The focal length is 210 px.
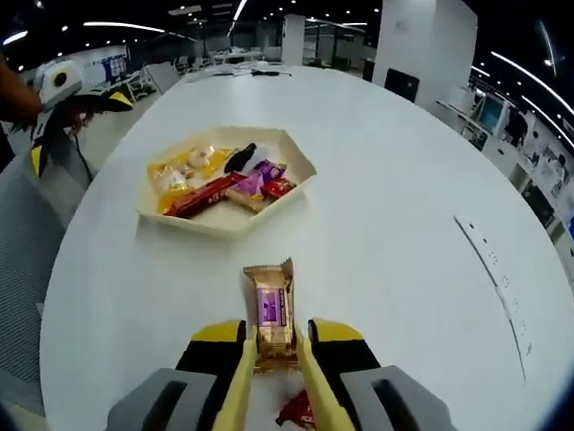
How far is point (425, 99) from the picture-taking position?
6.222 feet

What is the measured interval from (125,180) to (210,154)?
0.161 m

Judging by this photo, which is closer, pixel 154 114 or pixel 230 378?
pixel 230 378

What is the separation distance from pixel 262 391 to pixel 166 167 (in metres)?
0.250

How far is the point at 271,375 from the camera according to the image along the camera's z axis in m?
0.117

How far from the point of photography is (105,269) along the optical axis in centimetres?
15.8

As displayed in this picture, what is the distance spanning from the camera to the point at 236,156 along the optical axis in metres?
0.253

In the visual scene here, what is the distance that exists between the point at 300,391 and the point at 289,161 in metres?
0.254

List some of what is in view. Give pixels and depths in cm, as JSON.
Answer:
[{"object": "white table", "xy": [413, 204], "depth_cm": 25.6}, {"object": "gold foil-wrapped snack bar", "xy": [272, 316], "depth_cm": 13.0}, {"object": "cream hexagonal tray", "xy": [225, 218], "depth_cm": 20.9}]

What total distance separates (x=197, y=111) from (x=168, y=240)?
1.402ft

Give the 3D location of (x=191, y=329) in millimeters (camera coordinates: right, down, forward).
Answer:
(-74, 89, 135)

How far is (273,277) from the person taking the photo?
0.152 metres

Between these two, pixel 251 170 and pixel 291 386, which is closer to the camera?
pixel 291 386

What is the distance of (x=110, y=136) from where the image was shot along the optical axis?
2467mm

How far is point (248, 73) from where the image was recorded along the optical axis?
914 millimetres

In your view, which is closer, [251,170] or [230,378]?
[230,378]

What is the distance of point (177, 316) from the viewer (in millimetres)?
141

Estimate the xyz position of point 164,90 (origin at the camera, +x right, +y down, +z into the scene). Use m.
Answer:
(-0.569, -0.610, 0.749)
